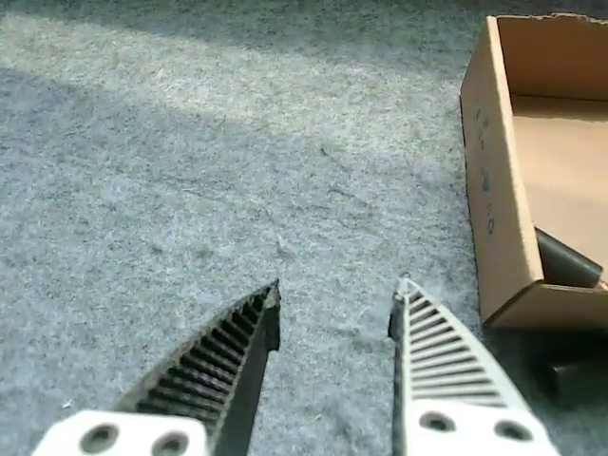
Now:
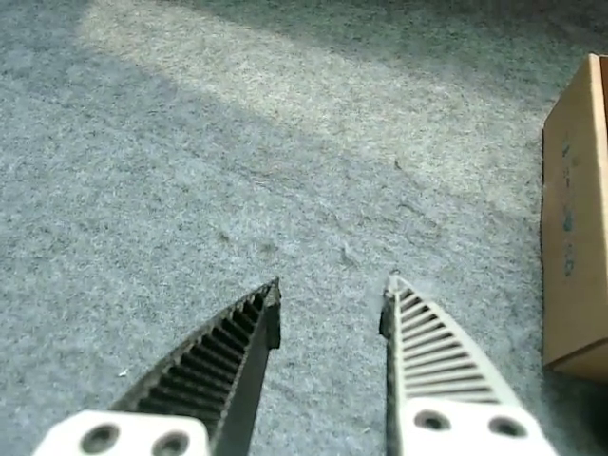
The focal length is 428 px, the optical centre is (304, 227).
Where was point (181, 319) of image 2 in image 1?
[122, 340]
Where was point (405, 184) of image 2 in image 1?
[332, 169]
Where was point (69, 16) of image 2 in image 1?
out of view
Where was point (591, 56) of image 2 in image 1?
[488, 18]
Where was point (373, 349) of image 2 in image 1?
[318, 336]
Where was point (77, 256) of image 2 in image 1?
[6, 294]
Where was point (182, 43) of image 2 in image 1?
[95, 59]
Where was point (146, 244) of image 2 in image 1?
[78, 270]
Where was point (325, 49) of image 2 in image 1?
[241, 47]
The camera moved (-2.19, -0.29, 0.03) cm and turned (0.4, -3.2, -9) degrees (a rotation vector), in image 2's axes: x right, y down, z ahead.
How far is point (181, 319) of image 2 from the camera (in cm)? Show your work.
Match in image 1: (122, 340)
Lens distortion: small
Without the rotation = (122, 340) rotated by (-0.4, 3.2, 9) degrees = (134, 313)
Shift in x = 134 - 181 = -47 px
Pixels from centre = 134 - 304 = -170 px
Depth = (focal length * move right - pixels from centre * move ahead) / shift = (428 * (-2.19) - (-170) * 0.03) / (-47) = (-937.32 - (-5.1)) / (-47) = -932.22 / (-47) = 19.8 cm
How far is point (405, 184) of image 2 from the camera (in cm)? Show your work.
Match in image 1: (332, 169)
Lens distortion: small
Without the rotation = (332, 169) rotated by (-0.4, 3.2, 9) degrees = (365, 179)
Shift in x = 365 - 405 = -40 px
Pixels from centre = 365 - 304 = 61 px
Depth = (focal length * move right - pixels from centre * move ahead) / shift = (428 * (-2.19) - 61 * 0.03) / (-40) = (-937.32 - 1.83) / (-40) = -939.15 / (-40) = 23.5 cm
